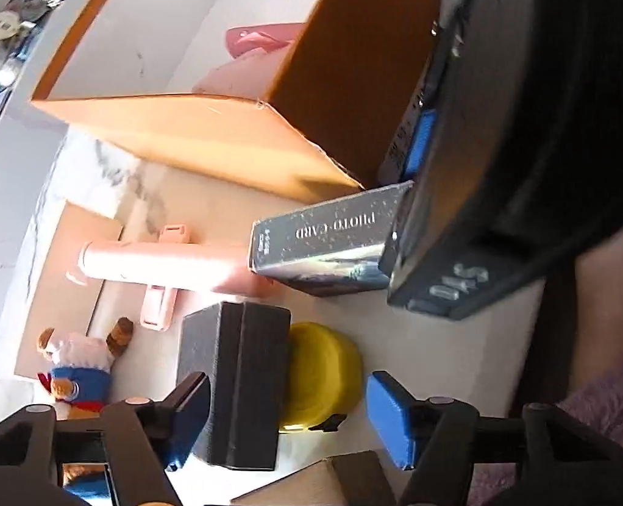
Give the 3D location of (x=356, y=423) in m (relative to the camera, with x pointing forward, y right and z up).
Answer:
(0.197, 0.021, -0.078)

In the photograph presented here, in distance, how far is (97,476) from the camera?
0.792ft

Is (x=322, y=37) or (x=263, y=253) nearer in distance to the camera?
(x=322, y=37)

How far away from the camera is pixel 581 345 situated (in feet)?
0.498

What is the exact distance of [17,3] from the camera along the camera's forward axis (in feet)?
4.551

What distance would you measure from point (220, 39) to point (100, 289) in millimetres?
238

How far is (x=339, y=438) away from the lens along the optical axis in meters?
0.199

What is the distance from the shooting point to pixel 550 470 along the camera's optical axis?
65 millimetres

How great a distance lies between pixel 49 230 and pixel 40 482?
0.477 meters

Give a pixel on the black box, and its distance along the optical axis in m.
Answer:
[238,384], 0.169 m

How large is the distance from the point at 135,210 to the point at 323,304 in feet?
0.680

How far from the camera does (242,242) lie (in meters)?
0.274

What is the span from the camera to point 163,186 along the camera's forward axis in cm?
34.2

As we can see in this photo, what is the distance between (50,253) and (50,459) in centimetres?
28.4

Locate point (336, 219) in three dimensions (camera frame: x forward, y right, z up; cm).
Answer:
(16.8, 0.9, 1.2)

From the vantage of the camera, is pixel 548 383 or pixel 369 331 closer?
pixel 548 383

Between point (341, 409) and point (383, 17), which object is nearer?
point (383, 17)

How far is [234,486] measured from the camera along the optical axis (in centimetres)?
22.3
